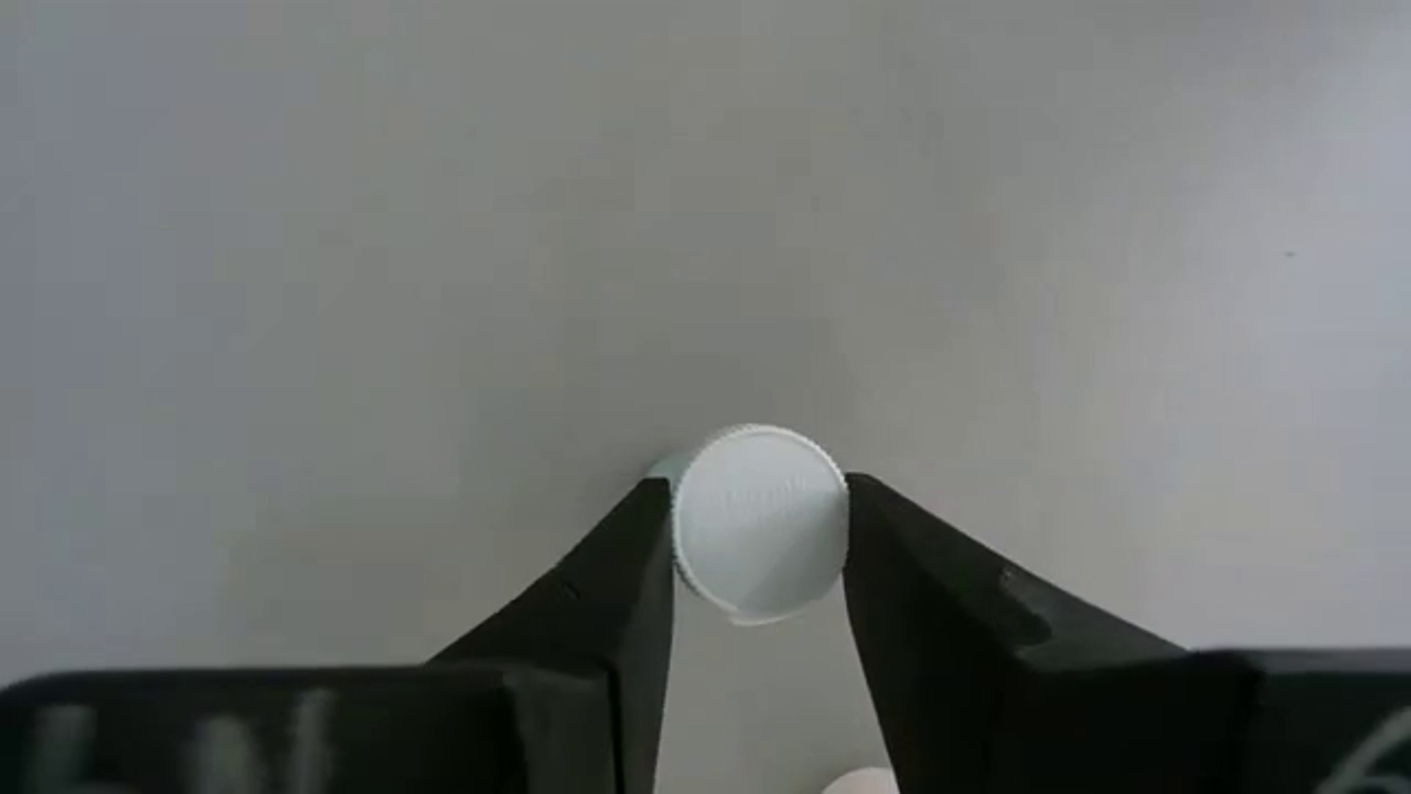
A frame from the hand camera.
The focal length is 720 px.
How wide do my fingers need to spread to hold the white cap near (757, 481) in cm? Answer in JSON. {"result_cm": 2.3}
